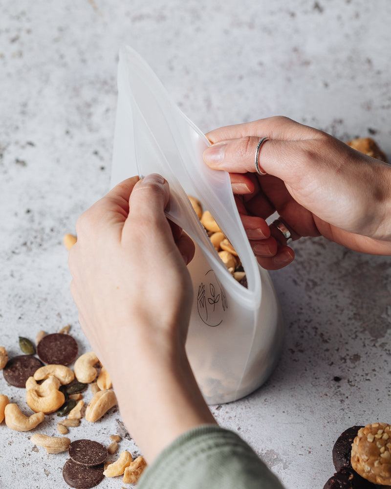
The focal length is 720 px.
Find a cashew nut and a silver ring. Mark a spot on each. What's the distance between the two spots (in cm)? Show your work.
Cashew nut: at (51, 442), depth: about 38.9 cm
Silver ring: at (258, 156), depth: about 38.2 cm
Gap across the image: about 19.0 cm
Depth gap = 38.9 - 38.2 = 0.7 cm
Total distance = sqrt(gap across the image^2 + depth gap^2) = sqrt(19.0^2 + 0.7^2) = 19.0 cm
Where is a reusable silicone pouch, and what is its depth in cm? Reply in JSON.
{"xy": [219, 298], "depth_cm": 36.4}
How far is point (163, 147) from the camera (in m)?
0.375
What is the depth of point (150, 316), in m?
0.308
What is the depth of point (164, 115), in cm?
38.8
